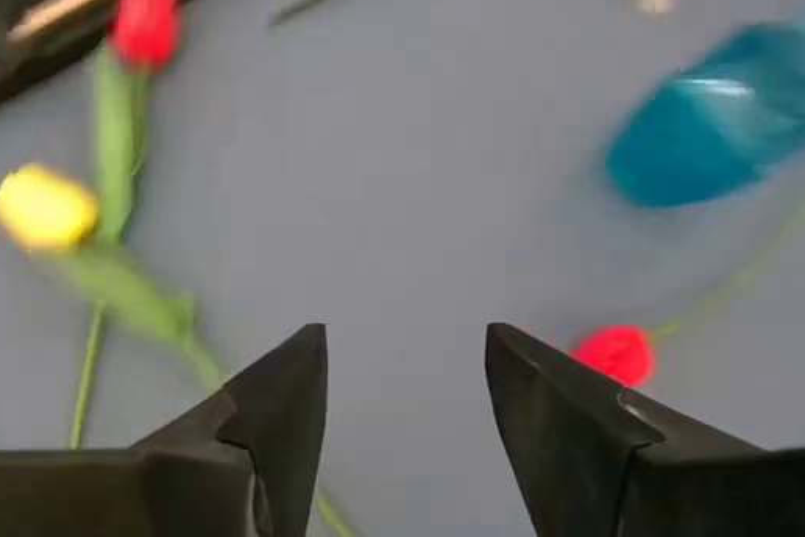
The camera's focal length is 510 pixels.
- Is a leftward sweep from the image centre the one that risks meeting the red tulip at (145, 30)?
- Yes.
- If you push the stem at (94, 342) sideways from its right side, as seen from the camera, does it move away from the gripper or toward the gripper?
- Away from the gripper.
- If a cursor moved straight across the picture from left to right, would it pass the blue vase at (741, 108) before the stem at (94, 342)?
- No.
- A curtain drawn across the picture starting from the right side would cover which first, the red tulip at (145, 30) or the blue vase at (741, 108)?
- The blue vase.
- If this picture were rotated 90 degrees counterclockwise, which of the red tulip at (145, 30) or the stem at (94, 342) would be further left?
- The red tulip.
